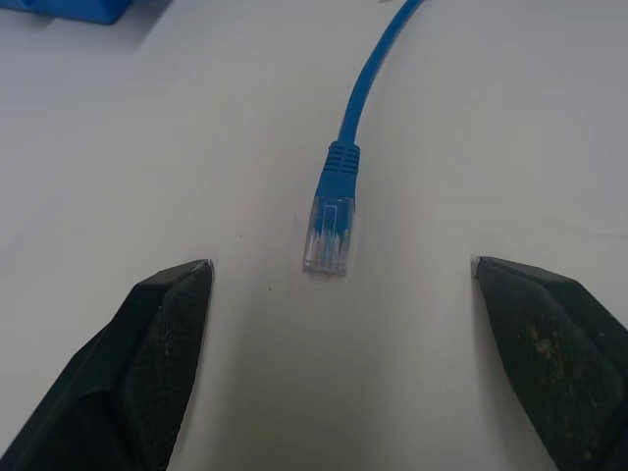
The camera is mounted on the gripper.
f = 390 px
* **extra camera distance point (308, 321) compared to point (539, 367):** 1.1 inches
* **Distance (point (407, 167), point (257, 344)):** 2.7 inches
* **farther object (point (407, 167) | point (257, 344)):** point (407, 167)
